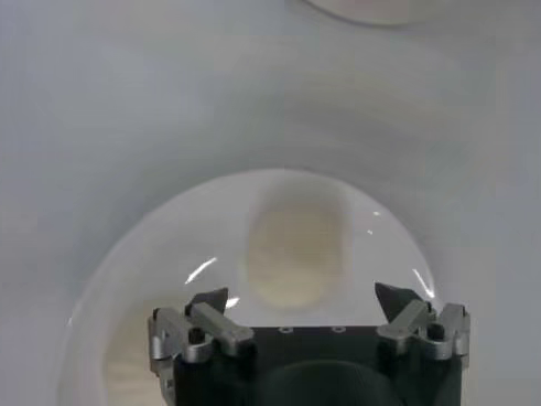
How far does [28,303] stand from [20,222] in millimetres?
58

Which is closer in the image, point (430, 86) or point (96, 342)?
point (96, 342)

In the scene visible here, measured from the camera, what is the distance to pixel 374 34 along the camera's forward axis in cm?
33.5

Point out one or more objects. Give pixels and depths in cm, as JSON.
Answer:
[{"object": "bun", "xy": [295, 256], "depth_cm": 30.8}]

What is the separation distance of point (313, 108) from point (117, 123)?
16.0 centimetres

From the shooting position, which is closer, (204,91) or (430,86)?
(204,91)

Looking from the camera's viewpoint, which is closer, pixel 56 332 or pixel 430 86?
pixel 56 332

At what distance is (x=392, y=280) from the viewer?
1.059ft

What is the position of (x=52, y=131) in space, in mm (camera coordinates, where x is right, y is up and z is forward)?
(-156, 51, 266)

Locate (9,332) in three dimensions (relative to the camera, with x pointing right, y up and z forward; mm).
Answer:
(-182, -91, 258)

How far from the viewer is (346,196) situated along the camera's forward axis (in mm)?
300

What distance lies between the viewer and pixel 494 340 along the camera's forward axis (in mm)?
374

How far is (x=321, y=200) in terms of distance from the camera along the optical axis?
11.68 inches

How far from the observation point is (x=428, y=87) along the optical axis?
35.0 centimetres

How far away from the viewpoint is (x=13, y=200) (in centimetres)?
25.9

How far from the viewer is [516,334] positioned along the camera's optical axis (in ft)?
1.257

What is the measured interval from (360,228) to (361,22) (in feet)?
0.620
